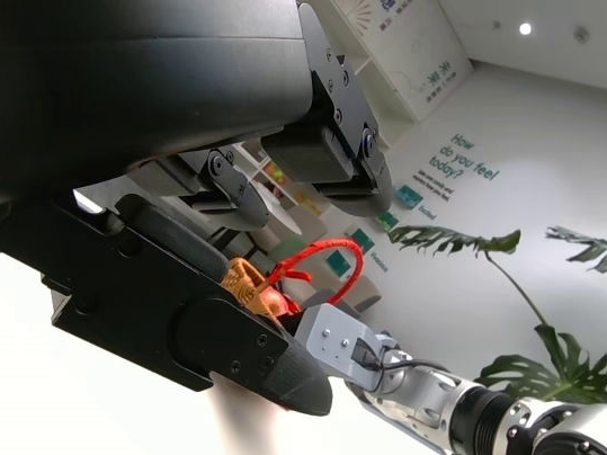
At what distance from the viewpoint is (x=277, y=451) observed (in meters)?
0.516

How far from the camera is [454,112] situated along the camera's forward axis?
394.5 cm

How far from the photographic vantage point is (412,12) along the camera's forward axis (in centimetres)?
371.5

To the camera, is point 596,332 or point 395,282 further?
point 395,282

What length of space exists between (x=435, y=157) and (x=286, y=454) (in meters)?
3.577

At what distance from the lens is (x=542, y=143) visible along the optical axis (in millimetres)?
3186

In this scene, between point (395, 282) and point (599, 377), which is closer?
point (599, 377)

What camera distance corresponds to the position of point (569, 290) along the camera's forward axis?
254.9 centimetres

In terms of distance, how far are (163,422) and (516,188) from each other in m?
3.203

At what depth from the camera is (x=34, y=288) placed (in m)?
0.424

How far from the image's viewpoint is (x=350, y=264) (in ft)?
12.106

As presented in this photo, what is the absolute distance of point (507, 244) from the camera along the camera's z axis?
195.7cm

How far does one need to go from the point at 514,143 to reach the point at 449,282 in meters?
1.197

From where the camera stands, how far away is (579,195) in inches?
110.47

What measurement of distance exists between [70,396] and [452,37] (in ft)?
13.987

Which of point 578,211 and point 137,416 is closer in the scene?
point 137,416

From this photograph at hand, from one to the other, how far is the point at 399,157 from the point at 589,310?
2.122 metres

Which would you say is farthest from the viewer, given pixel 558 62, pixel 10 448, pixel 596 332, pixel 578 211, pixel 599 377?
pixel 558 62

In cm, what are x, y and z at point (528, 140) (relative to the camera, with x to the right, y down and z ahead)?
(166.7, -64.6, 327.1)

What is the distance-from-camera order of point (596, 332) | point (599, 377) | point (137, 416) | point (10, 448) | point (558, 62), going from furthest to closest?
point (558, 62)
point (596, 332)
point (599, 377)
point (137, 416)
point (10, 448)

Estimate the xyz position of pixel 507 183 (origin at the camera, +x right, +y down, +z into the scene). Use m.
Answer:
(1.476, -0.322, 3.204)

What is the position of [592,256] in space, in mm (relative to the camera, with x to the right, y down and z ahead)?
(1230, 122, 1863)

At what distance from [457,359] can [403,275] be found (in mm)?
792
